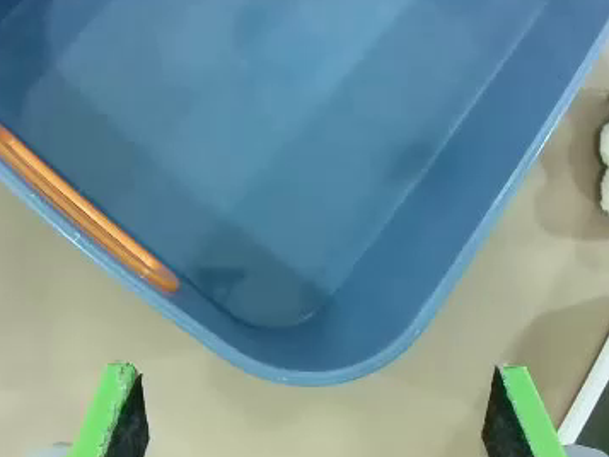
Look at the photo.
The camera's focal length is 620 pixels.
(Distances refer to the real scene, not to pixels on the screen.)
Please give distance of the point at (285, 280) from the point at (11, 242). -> approx 11.6 centimeters
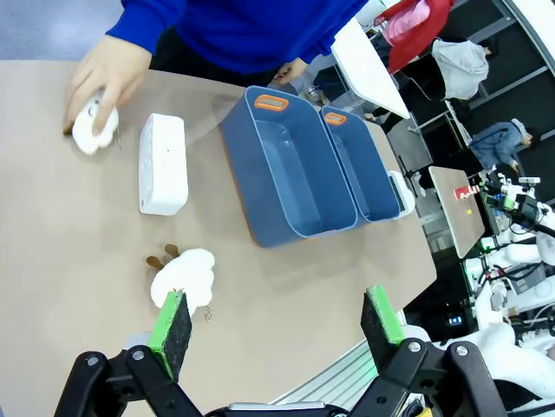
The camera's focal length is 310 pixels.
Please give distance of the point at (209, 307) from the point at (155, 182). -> approx 19.1 centimeters
